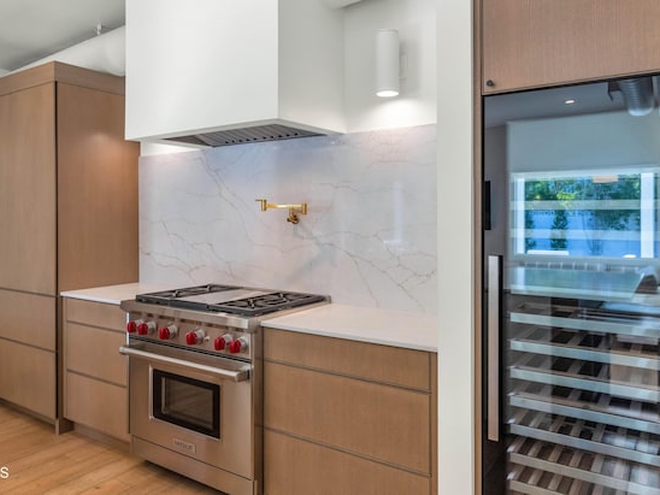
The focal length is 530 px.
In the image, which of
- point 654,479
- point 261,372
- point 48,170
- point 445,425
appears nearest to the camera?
point 654,479

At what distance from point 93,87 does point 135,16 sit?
0.73 m

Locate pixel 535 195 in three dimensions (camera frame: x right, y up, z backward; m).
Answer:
(0.64, 0.16, -1.67)

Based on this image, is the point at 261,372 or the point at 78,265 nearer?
the point at 261,372

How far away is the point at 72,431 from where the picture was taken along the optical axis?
332 cm

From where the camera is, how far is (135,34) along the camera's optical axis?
290 centimetres

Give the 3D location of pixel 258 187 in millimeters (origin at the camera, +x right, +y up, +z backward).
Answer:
(-425, 357, -3102)

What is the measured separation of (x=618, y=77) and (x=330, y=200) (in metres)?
1.55

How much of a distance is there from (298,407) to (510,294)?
1.04 m

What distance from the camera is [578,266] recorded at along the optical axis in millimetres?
1620

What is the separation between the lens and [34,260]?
332 centimetres

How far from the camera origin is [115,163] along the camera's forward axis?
139 inches

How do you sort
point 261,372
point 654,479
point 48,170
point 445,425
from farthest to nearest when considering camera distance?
point 48,170 → point 261,372 → point 445,425 → point 654,479

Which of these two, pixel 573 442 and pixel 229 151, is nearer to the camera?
pixel 573 442

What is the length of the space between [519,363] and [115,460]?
2.33 m

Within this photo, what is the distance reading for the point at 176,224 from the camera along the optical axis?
3507 mm

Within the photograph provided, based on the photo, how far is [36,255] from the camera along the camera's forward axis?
330 cm

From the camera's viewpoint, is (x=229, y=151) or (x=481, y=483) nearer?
(x=481, y=483)

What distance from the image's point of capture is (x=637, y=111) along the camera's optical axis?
4.95 ft

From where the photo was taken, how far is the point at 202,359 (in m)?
2.48

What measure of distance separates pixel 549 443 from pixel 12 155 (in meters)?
3.54

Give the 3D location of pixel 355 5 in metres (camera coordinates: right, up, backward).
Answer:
(0.13, 1.24, -2.70)

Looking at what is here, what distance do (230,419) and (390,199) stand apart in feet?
4.24
